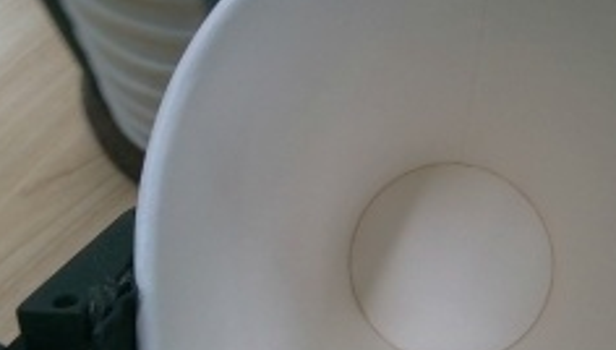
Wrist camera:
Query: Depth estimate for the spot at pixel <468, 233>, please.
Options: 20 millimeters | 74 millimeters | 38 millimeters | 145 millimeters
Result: 145 millimeters
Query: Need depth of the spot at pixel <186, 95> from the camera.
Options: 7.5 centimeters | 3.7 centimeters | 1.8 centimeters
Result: 7.5 centimeters
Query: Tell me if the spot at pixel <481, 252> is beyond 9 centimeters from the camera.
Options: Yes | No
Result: Yes
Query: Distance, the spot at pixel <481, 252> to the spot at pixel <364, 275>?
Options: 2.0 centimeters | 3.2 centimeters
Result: 3.2 centimeters
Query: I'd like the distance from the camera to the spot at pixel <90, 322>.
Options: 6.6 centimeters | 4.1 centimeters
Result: 6.6 centimeters
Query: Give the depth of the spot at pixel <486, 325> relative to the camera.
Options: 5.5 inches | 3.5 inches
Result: 5.5 inches
